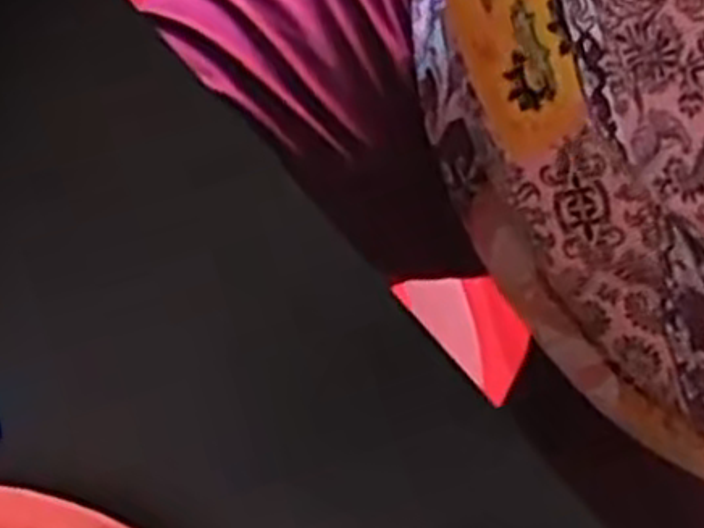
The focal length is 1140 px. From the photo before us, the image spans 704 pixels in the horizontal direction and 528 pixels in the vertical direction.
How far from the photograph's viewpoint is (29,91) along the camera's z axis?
36.2 centimetres

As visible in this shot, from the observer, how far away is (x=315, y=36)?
503 millimetres

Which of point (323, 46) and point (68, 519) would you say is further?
point (323, 46)

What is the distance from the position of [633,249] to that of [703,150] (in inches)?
2.86

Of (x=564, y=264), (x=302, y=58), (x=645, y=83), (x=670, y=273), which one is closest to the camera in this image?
(x=645, y=83)

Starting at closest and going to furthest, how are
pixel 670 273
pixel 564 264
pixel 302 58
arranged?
1. pixel 670 273
2. pixel 564 264
3. pixel 302 58

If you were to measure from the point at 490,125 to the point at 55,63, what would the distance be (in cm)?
14.3

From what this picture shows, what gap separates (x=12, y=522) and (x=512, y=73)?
205 millimetres

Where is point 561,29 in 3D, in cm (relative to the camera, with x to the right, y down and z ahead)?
(5.5, -6.1, 30.0)

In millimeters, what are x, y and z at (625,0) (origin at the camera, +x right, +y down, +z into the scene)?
(66, -64, 278)

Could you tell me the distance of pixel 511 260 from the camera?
1.508 feet

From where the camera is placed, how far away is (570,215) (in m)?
0.371

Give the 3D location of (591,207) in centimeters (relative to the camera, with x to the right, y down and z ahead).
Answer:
(7.6, -1.8, 36.4)

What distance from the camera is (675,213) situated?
1.030 feet

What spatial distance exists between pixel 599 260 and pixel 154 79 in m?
0.158

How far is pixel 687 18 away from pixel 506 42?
100 mm

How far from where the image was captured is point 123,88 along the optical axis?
374 millimetres

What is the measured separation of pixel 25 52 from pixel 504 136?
0.157m

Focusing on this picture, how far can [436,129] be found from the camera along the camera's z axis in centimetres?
47.7

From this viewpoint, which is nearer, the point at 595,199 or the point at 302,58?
the point at 595,199

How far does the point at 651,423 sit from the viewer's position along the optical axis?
45.3 cm

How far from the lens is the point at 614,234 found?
0.362m

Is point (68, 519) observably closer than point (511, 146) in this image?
Yes
